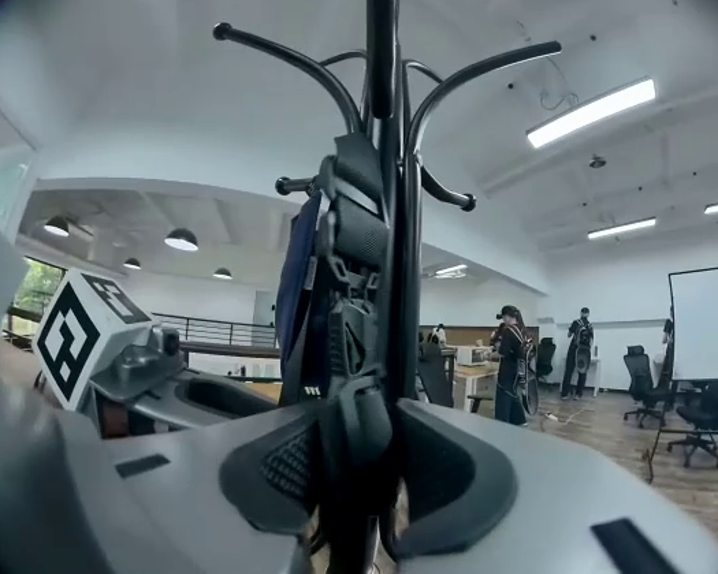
The point at (514,200) closer than 6 meters to the lens?
1) No
2) Yes
Answer:
2) Yes
The point at (510,246) — depth?
1) 5.76 meters
2) 1.61 meters
3) 3.05 meters
4) 0.85 meters
Answer:
3) 3.05 meters
Is the point at (458,176) farther from the camera than the point at (317,287), or is it the other way around?
1) the point at (458,176)
2) the point at (317,287)
Answer:
1) the point at (458,176)
Does the point at (313,119) or the point at (473,357) sit farther from the camera?
1) the point at (473,357)
2) the point at (313,119)
Answer:
1) the point at (473,357)
distance camera the point at (520,138)
1) 0.67 meters
2) 1.85 meters
3) 1.11 meters
Answer:
2) 1.85 meters
